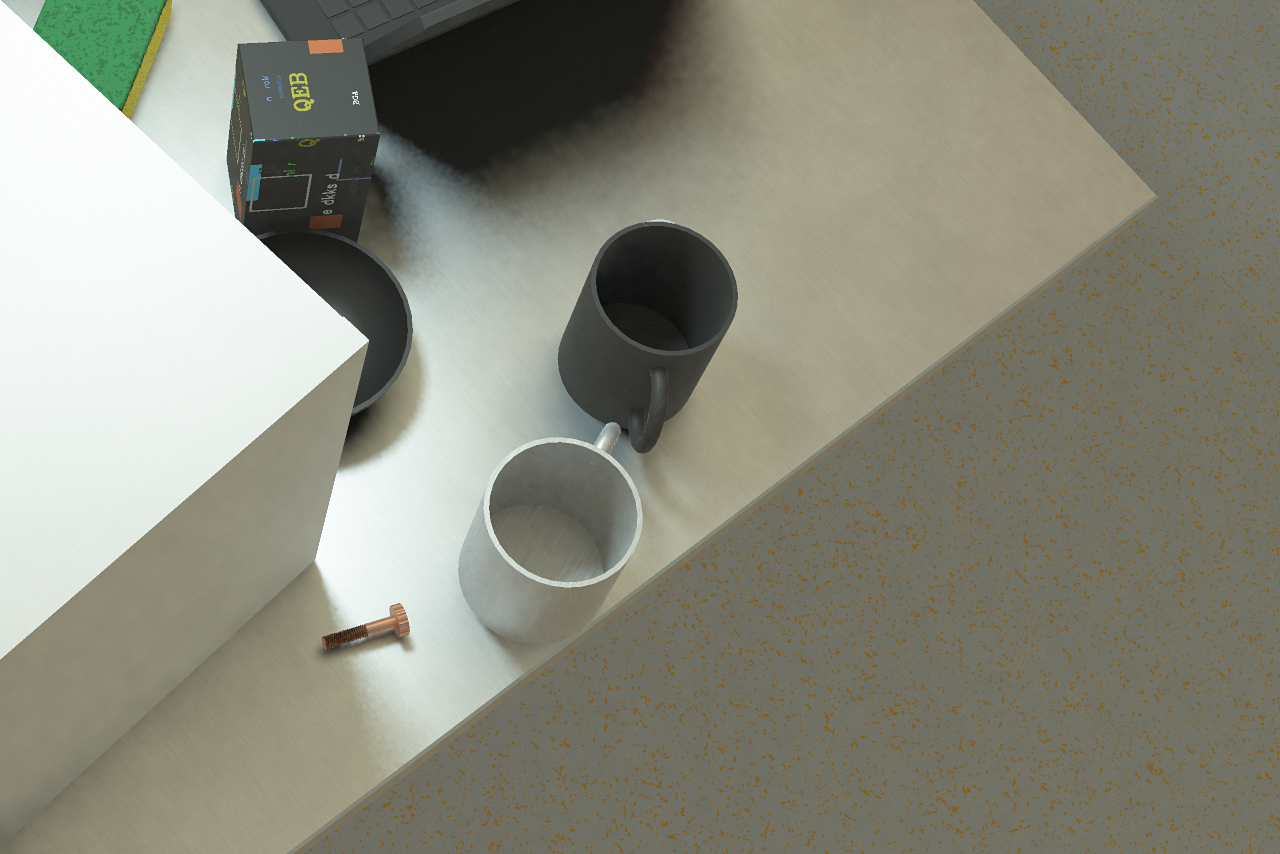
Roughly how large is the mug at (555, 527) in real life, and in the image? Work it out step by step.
Real size ≈ 12.7 cm
Endpoints: (510, 639), (590, 444)
Size in pixels = √((590 - 510)² + (639 - 444)²) = 211 px
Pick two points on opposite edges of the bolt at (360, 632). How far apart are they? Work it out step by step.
Real size ≈ 5.0 cm
Endpoints: (323, 645), (407, 617)
Size in pixels = √((407 - 323)² + (645 - 617)²) = 89 px
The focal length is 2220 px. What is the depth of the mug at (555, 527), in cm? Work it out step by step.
Depth = focal length · real size / size in pixels = 2220 · 12.7 / 211 = 133.6 cm
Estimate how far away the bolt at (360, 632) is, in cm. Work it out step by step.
Depth = focal length · real size / size in pixels = 2220 · 5.0 / 89 = 124.7 cm
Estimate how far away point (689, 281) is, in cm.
135.7
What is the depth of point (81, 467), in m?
0.98
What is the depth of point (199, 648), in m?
1.22
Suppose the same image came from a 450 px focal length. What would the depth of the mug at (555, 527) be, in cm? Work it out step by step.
Depth = focal length · real size / size in pixels = 450 · 12.7 / 211 = 27.1 cm
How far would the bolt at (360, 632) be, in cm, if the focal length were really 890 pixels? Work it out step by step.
Depth = focal length · real size / size in pixels = 890 · 5.0 / 89 = 50.0 cm
